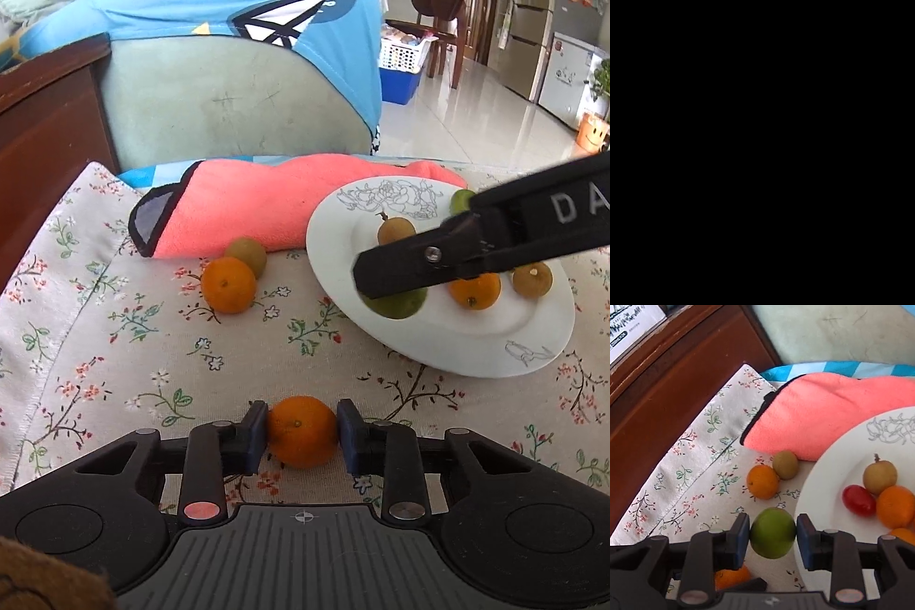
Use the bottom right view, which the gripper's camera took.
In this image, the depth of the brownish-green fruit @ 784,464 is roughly 25.9 centimeters.
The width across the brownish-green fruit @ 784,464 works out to 2.6 centimeters.
